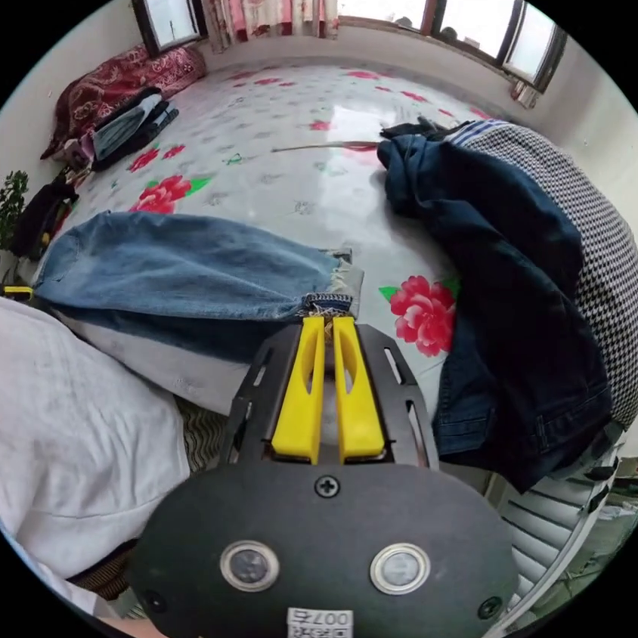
When the surface at (397, 213) and the surface at (460, 422) are compared by camera distance, the farther is the surface at (397, 213).
Along the camera's viewing axis, the surface at (469, 323) is 29 centimetres out.
The surface at (317, 178) lies at a distance from the surface at (460, 422) of about 52 centimetres.
The surface at (480, 275) appears at a camera distance of 27 centimetres.
The depth of the surface at (398, 188) is 34 centimetres.
Taking depth into account, the surface at (469, 323) and the surface at (480, 275) are 8 centimetres apart.
From the look of it, the surface at (317, 178) is 41 centimetres from the camera.
